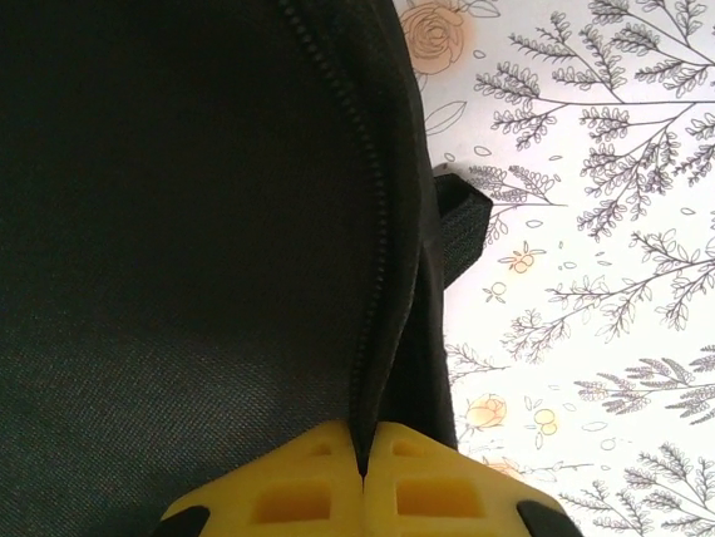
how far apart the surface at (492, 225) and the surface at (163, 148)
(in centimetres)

Straight line: 13.0cm.

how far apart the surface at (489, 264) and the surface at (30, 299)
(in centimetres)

Straight line: 16.8cm.

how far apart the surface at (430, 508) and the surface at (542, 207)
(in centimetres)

Straight line: 15.6cm.

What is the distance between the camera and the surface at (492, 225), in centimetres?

20.3cm from the camera.

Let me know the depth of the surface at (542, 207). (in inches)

About 7.9in from the camera.

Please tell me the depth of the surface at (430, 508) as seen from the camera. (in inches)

2.9in or so.

